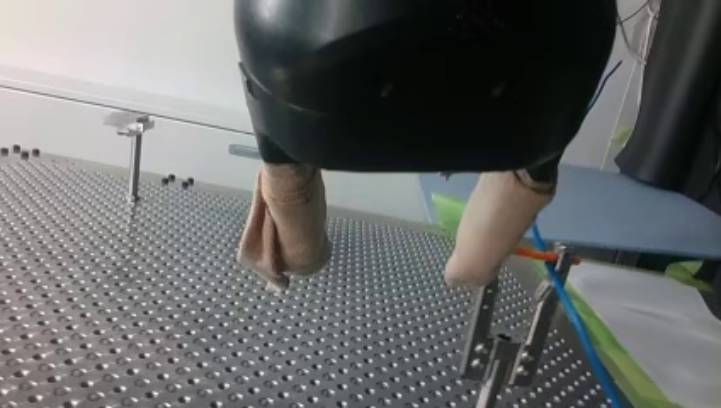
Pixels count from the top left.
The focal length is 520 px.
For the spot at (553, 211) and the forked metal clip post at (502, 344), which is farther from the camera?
The spot at (553, 211).
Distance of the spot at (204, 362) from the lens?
369 mm.
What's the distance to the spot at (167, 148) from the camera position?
1261 mm.
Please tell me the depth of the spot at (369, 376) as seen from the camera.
396 mm.
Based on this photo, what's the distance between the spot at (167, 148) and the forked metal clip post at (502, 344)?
1202 mm.
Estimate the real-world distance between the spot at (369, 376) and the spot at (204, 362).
122 mm.
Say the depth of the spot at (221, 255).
563 mm.
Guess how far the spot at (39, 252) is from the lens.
484 mm.
